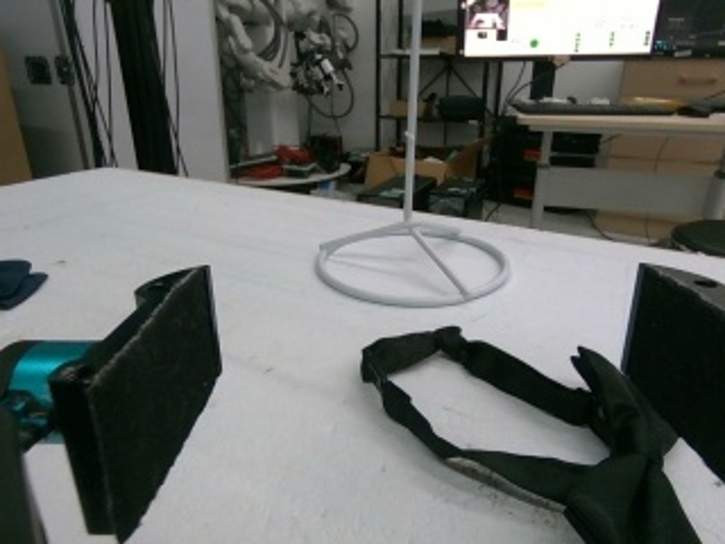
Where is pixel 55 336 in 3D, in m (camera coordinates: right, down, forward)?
(-0.164, 0.035, 0.263)

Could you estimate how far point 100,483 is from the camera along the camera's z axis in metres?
0.06

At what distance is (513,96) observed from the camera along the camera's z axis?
9.926ft

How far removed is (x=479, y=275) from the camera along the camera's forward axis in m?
0.34

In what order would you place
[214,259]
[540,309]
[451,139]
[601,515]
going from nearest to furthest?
[601,515] < [540,309] < [214,259] < [451,139]

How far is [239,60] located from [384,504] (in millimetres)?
2913

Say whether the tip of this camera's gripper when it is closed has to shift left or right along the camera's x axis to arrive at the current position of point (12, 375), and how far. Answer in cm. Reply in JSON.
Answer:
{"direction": "left", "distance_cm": 6.0}

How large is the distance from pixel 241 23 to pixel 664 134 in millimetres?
2247

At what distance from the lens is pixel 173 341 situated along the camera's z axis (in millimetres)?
82

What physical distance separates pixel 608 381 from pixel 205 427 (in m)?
0.16

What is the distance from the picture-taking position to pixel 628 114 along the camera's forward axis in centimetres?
138.5

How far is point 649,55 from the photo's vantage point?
5.015ft

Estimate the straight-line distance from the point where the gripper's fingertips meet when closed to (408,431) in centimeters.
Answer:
10.1

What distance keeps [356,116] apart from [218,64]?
3.918ft

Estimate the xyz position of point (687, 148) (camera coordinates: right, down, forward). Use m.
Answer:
(1.464, -0.556, 2.177)

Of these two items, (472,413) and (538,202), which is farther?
(538,202)

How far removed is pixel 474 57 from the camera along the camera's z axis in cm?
164.6

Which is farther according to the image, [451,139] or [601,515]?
[451,139]

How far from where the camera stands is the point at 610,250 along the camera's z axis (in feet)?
1.25

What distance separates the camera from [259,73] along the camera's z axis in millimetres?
2774

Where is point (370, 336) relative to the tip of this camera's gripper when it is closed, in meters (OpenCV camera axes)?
(-0.006, 0.026, 0.152)

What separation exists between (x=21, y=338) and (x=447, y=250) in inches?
11.07

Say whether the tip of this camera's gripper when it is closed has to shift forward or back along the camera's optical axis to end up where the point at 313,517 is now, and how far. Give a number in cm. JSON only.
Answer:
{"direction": "forward", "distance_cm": 4.8}

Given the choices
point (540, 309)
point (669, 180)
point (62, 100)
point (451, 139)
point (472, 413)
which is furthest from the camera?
point (451, 139)

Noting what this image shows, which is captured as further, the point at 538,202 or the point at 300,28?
the point at 300,28

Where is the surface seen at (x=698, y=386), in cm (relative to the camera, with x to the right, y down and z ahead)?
(5.5, 1.9, 7.9)

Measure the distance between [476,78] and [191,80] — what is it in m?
1.78
